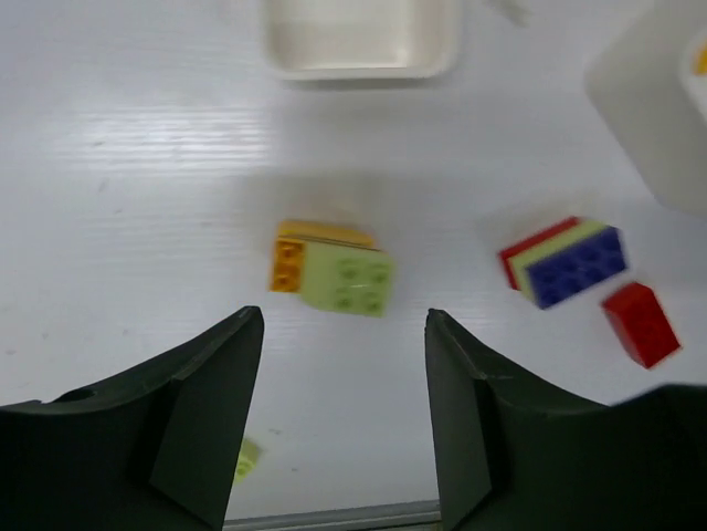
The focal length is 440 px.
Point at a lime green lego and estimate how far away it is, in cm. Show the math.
Pixel: (345, 279)
Opposite edges: (302, 274), (390, 285)
Apparent span = √((390 − 302)² + (285 − 274)²) = 89 px
Physical span ≈ 4.8 cm
Distance from the camera = focal length × physical span / apparent span = 440 × 4.8 / 89 = 23.7 cm
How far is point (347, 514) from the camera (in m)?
0.370
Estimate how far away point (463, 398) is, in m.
0.085
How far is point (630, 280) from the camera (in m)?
0.341
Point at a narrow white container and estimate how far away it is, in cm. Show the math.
Pixel: (315, 39)
Opposite edges: (264, 39), (458, 39)
Apparent span = 458 − 264 = 194 px
Physical span ≈ 12.0 cm
Distance from the camera = focal length × physical span / apparent span = 440 × 12.0 / 194 = 27.2 cm
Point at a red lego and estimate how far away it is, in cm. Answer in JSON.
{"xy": [570, 221], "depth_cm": 31.3}
